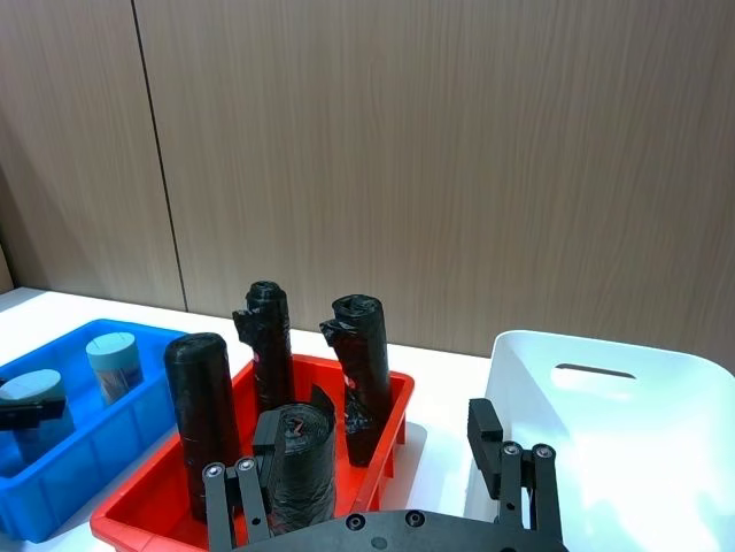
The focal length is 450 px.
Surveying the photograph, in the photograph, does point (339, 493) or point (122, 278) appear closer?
point (339, 493)

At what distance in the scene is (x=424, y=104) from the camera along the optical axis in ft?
1.759

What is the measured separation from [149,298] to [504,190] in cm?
60.6

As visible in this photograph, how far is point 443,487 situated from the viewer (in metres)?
0.420

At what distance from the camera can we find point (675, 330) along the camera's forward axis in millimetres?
538

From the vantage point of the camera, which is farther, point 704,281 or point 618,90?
point 704,281

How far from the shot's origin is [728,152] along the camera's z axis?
46.1 cm

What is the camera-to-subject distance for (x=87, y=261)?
2.591 ft

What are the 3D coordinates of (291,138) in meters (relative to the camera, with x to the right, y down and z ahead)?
(-0.099, -0.184, 0.602)

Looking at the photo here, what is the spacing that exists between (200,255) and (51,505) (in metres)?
0.414

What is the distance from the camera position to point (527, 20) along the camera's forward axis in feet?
1.555

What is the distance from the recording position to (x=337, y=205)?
0.615m

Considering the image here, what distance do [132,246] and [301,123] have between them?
1.226 feet

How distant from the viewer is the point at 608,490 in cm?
40.7

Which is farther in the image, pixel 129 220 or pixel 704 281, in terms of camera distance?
pixel 129 220

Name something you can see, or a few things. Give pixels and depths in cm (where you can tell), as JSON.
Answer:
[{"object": "white box", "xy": [609, 350], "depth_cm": 42.6}, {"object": "red bin", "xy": [149, 523]}]

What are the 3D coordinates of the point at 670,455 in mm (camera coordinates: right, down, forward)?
(285, 168, 418)

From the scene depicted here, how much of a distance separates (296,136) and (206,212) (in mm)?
193
